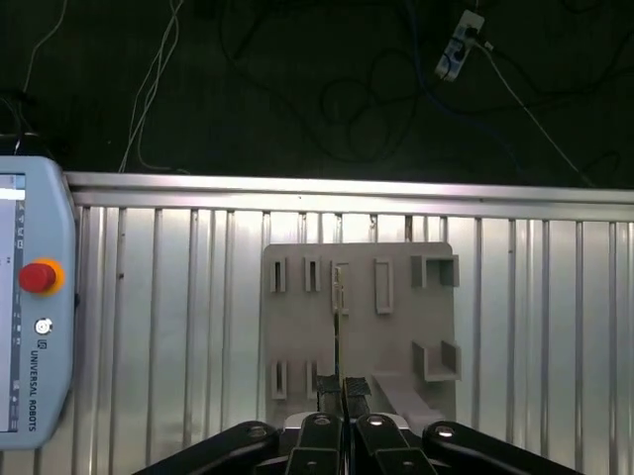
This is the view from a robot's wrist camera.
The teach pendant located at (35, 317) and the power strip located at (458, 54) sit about 1366 mm from each other.
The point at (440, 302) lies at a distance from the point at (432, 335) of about 38 mm.
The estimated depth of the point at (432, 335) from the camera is 429 mm.
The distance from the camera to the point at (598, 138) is 1313 mm.
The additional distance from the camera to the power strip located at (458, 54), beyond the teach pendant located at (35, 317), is 898 mm.
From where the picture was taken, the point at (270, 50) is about 1287 mm away.
